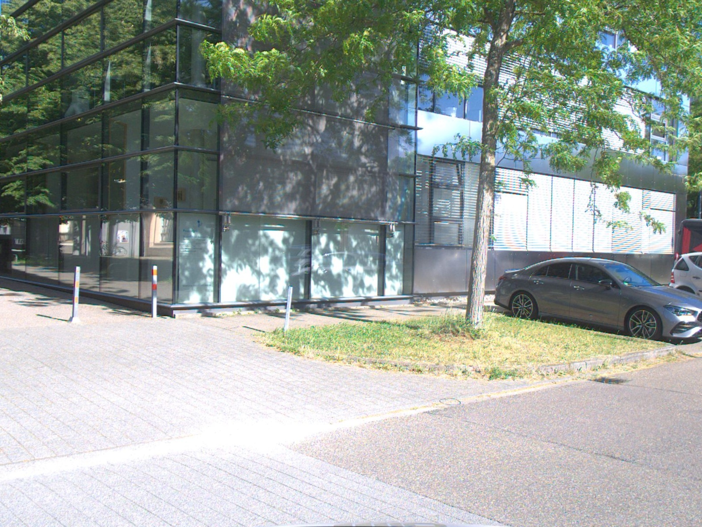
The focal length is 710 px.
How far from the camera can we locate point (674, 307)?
1308cm

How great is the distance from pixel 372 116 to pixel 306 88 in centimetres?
313

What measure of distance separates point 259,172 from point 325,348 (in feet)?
15.7

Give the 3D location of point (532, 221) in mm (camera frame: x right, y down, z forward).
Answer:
(5403, -1194, 21086)

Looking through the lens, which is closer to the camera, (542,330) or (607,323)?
(542,330)

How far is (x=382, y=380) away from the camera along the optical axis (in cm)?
869

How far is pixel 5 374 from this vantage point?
7922mm

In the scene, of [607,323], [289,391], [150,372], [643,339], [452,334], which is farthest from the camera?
[607,323]

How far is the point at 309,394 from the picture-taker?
25.6 ft

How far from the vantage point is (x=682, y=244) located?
22658 mm

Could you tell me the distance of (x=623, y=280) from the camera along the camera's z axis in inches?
550

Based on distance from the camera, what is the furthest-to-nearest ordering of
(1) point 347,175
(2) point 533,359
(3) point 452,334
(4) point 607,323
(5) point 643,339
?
1. (1) point 347,175
2. (4) point 607,323
3. (5) point 643,339
4. (3) point 452,334
5. (2) point 533,359

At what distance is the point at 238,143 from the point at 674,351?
8570 mm

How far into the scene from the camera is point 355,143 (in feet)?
50.6

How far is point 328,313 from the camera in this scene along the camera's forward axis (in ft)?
47.1

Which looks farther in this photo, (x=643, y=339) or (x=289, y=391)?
(x=643, y=339)

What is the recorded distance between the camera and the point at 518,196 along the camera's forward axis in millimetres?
20647

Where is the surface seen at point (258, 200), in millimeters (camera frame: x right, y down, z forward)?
(-1807, -1182, 13870)

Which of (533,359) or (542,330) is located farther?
(542,330)

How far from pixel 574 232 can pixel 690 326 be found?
10877 mm

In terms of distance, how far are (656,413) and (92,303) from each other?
11.4 m

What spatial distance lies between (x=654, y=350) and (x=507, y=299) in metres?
4.62

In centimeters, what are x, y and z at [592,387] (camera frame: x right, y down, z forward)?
(305, 149, 894)
